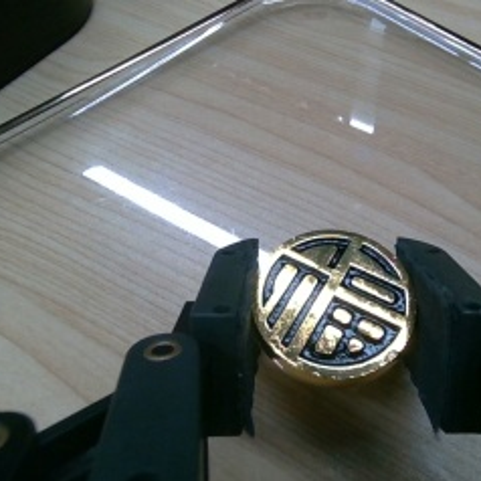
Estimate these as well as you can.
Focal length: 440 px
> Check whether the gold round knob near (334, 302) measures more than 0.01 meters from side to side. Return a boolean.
true
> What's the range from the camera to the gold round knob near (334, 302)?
8.2 centimeters
